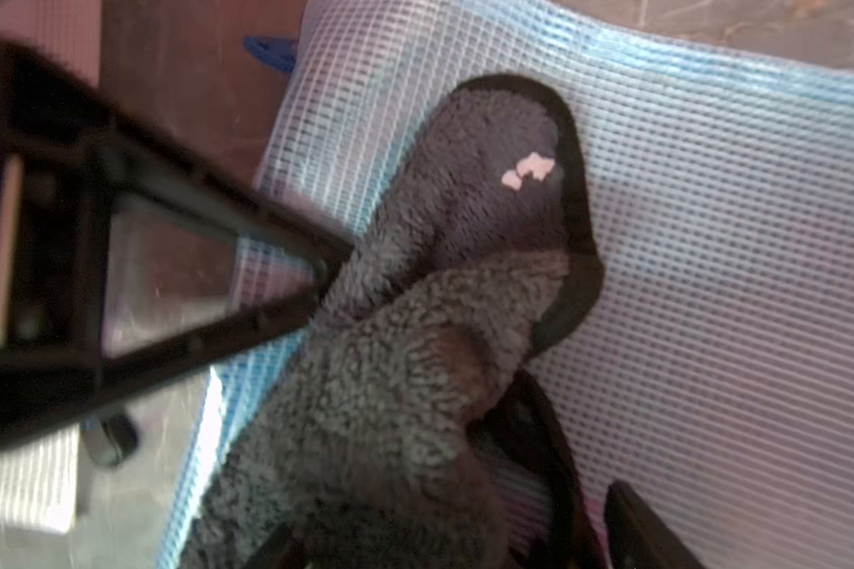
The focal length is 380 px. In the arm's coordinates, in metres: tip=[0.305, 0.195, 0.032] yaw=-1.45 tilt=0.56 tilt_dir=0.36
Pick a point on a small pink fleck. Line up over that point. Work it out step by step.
Small pink fleck: at (529, 170)
Spot straight below the gripper: (481, 478)
Error right in the image ≈ 0.015 m
Error up in the image ≈ 0.086 m
Image right, in the arm's axes = (cos(yaw), sin(yaw)) = (cos(-1.45), sin(-1.45)) = (0.121, -0.993)
Image up, in the arm's axes = (-sin(yaw), cos(yaw)) = (0.993, 0.121)
Move = error right × image right + error up × image up = 0.015 × (0.121, -0.993) + 0.086 × (0.993, 0.121) = (0.087, -0.004) m
Goal = tip + move = (0.305, 0.195) + (0.087, -0.004) = (0.392, 0.191) m
Length of the move = √(0.087² + (-0.004)²) = 0.087 m
Lined up already (within 0.02 m)? 0.087 ≥ 0.02, so no
